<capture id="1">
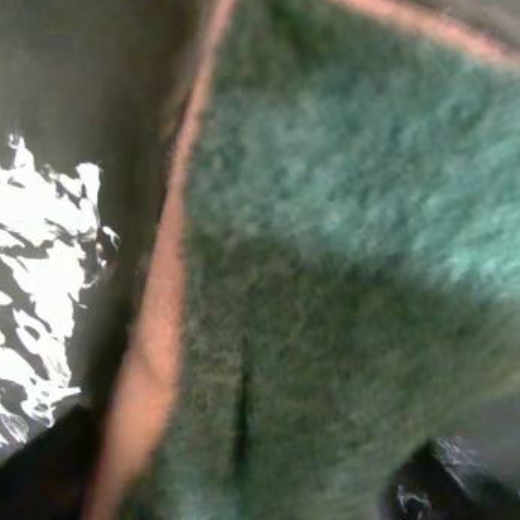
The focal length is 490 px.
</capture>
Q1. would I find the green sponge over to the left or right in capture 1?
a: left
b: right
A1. b

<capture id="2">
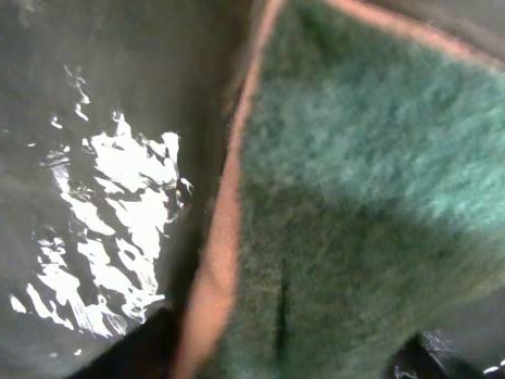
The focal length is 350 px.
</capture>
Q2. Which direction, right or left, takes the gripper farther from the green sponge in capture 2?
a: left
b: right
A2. a

